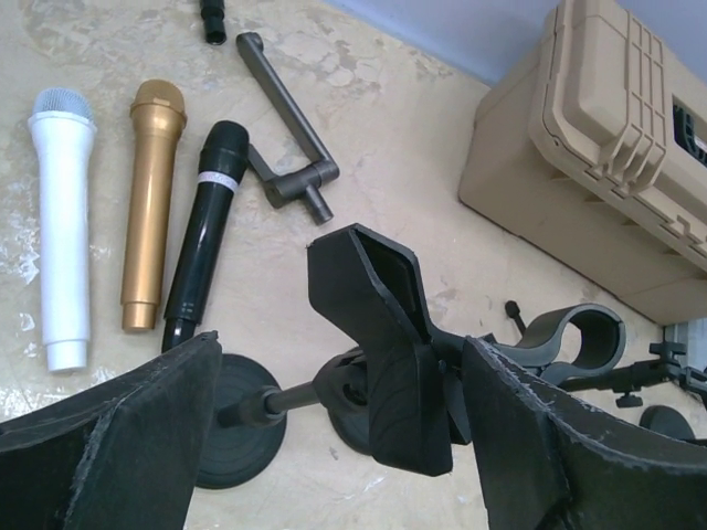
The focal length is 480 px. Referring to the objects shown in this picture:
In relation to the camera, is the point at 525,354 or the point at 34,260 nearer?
the point at 525,354

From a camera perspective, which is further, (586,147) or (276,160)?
(276,160)

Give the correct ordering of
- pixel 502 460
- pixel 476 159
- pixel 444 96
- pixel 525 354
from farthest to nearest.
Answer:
pixel 444 96 > pixel 476 159 > pixel 525 354 > pixel 502 460

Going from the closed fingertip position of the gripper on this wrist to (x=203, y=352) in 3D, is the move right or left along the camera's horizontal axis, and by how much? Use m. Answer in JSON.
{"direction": "left", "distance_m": 0.037}

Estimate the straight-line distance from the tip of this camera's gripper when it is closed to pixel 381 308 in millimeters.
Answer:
18

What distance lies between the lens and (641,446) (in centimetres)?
6.8

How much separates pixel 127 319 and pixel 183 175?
0.157 meters

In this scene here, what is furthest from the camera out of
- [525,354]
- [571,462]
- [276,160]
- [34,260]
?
[276,160]

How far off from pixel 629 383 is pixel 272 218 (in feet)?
1.226

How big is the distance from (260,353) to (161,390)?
13.54 inches

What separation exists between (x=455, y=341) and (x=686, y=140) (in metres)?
0.492

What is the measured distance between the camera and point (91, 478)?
0.077m

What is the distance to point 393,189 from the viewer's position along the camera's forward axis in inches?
22.76

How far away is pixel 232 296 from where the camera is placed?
17.58 inches

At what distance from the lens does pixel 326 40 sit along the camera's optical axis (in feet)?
2.016

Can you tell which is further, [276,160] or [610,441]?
[276,160]

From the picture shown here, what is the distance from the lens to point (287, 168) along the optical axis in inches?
20.53

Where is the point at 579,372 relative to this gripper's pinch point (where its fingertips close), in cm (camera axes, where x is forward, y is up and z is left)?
(12.8, -3.8, -13.8)

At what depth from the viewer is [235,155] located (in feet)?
1.483

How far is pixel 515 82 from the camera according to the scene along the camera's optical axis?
0.598 metres

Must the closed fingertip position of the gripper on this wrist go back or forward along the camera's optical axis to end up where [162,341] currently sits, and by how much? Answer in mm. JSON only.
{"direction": "forward", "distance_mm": 258}

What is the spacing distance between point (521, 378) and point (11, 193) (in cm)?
43.8

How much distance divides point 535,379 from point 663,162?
1.513 ft

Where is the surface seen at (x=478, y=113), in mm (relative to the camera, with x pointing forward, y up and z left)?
(682, 220, -182)

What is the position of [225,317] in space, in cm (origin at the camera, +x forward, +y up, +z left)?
(43.8, -4.8, 11.7)

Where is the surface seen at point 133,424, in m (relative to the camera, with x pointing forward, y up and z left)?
(0.091, -0.030, 0.042)

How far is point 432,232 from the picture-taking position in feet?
1.913
